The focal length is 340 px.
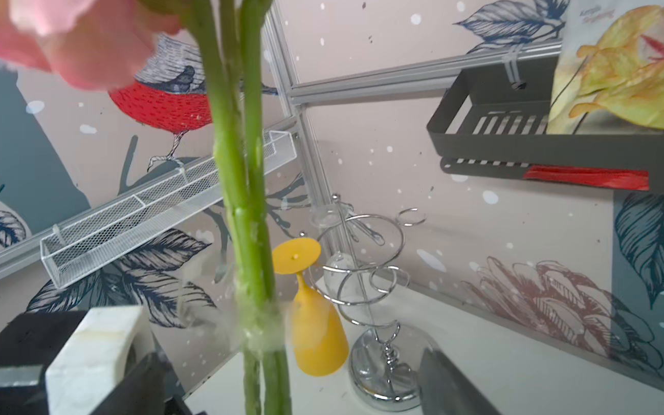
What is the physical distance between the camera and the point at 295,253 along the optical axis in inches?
19.02

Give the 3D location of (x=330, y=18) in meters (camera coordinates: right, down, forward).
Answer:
(-0.004, -0.334, 0.623)

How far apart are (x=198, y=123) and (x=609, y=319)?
739 millimetres

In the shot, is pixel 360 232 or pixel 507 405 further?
pixel 360 232

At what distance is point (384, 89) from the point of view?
0.570m

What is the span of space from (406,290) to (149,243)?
0.529 meters

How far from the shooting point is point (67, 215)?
529mm

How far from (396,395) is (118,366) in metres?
0.529

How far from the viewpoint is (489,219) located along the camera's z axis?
0.623 m

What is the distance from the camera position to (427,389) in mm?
98

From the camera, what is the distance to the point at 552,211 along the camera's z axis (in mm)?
546

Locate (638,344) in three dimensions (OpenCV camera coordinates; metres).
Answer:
(0.423, 0.174, 0.552)

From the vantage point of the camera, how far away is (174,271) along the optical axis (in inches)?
26.51

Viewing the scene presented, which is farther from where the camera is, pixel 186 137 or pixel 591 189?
pixel 186 137

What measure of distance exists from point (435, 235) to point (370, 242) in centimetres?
18.2

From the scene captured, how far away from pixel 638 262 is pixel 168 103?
2.487 feet

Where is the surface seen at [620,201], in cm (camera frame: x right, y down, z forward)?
(36.5, -1.1, 48.5)

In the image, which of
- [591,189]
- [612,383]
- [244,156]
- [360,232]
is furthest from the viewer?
[360,232]

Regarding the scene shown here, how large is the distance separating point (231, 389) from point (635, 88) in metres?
0.691

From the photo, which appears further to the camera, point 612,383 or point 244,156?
point 612,383

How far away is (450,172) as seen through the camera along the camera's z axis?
44.2cm

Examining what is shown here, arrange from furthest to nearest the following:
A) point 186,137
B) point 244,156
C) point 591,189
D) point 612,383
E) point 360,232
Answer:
point 360,232 > point 186,137 > point 612,383 > point 591,189 > point 244,156

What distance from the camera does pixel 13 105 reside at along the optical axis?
17.90 inches
